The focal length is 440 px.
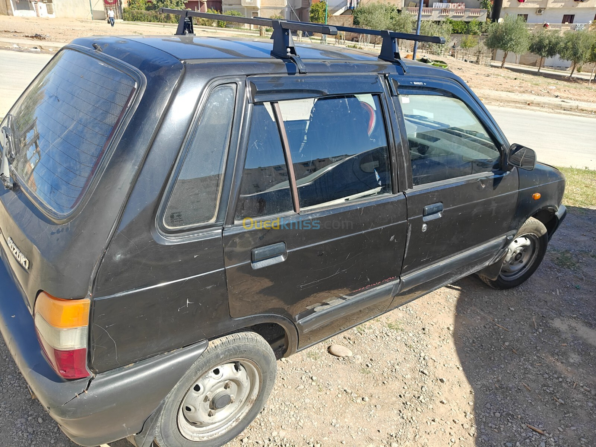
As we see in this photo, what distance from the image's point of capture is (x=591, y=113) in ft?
62.8

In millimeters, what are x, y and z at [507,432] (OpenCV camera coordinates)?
(1297, 1290, 2717)

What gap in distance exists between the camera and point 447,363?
128 inches

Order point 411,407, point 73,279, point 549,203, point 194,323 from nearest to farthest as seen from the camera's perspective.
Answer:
point 73,279
point 194,323
point 411,407
point 549,203

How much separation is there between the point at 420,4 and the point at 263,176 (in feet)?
68.7

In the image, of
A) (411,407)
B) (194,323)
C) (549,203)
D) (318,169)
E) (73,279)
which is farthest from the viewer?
(549,203)

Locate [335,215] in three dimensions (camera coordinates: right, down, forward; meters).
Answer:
(0.21, -0.05, 2.39)

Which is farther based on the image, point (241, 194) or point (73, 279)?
point (241, 194)

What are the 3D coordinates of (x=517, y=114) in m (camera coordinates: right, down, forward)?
(7.94, -3.92, 15.88)

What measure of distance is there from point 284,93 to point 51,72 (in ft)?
4.56

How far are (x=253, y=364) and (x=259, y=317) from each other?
29 centimetres

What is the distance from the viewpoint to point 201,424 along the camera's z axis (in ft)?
7.65

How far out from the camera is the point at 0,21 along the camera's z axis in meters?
34.1

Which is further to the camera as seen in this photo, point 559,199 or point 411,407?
point 559,199

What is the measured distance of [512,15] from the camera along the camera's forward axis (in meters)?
48.8

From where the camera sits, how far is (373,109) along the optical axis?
259 cm

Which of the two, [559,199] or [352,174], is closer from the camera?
[352,174]

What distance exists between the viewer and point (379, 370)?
3113 mm

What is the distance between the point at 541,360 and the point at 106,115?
340 cm

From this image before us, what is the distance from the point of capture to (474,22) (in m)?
53.2

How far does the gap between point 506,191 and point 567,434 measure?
1672mm

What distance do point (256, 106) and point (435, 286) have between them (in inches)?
79.2

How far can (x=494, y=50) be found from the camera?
156ft
